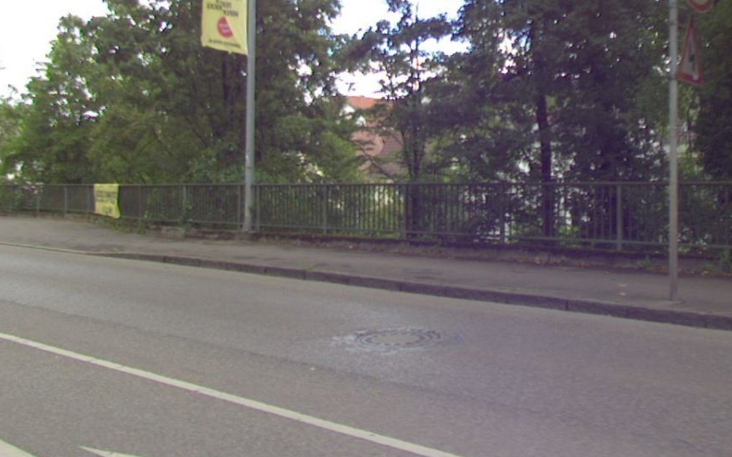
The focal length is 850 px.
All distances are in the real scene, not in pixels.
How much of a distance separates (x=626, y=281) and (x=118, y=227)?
16154 millimetres

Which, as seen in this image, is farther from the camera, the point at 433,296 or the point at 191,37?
the point at 191,37

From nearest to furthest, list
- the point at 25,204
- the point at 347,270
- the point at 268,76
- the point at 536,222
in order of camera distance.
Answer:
the point at 347,270 < the point at 536,222 < the point at 268,76 < the point at 25,204

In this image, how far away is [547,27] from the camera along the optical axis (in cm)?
1259

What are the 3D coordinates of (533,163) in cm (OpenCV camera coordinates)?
(294, -110, 1465)

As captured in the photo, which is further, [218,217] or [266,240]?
[218,217]

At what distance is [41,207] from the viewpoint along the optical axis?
32.3 meters

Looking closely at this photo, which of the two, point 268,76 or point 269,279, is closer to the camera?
point 269,279

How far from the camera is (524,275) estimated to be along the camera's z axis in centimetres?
1118

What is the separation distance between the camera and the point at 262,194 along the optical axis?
59.6 ft

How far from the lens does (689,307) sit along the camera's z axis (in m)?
8.34

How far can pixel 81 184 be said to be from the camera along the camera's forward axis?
104 ft

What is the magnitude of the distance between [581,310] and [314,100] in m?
15.4

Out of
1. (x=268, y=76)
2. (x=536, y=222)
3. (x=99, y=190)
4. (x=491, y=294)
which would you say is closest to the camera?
(x=491, y=294)

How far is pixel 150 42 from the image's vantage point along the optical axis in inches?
780

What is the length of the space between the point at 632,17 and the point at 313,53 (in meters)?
12.0

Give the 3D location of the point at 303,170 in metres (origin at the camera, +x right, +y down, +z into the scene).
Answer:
(-1.66, -1.56, 23.26)

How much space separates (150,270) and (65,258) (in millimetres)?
3415

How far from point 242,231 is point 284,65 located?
15.7 ft

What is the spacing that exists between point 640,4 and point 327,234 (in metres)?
7.28

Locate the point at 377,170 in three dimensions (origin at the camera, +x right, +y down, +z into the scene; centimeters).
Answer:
(28, -130, 1942)

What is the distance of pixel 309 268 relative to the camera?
1254cm

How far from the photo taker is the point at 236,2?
59.9 ft
